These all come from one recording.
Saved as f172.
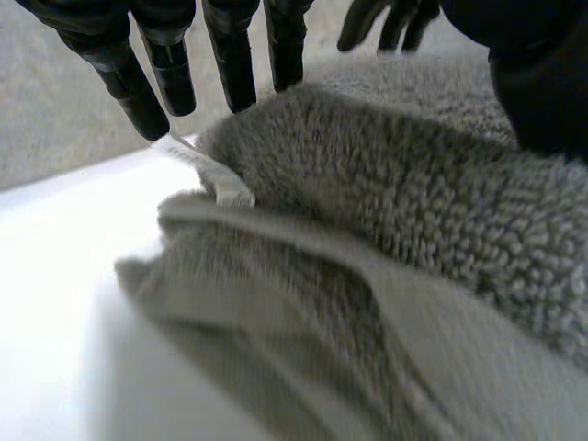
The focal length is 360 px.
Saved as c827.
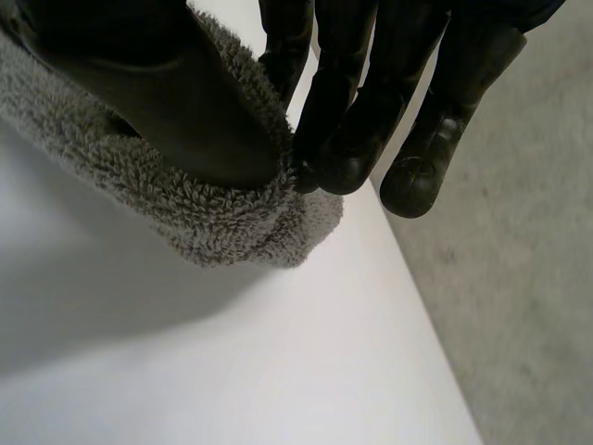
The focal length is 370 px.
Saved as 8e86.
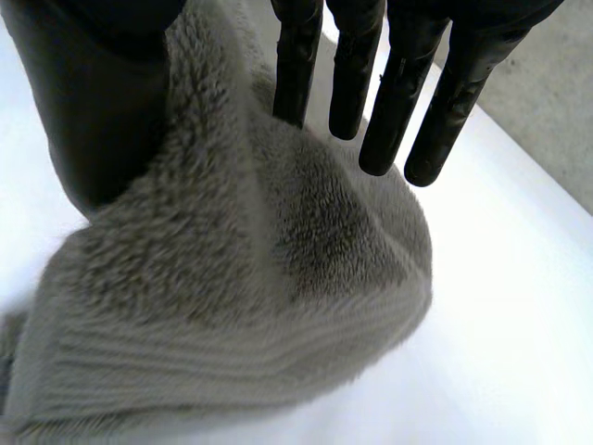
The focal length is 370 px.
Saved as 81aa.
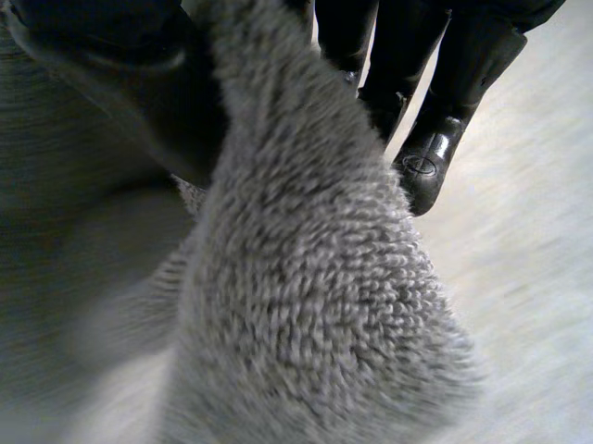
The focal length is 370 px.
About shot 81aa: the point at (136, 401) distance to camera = 55 cm
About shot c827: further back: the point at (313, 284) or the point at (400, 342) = the point at (400, 342)
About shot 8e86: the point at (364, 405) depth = 19 cm
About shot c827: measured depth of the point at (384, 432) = 37 cm
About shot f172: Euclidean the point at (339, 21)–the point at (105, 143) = 54 cm
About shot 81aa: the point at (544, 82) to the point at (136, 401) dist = 105 cm
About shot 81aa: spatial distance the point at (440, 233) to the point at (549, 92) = 46 cm
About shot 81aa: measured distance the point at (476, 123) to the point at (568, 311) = 41 cm
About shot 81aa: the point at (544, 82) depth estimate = 83 cm
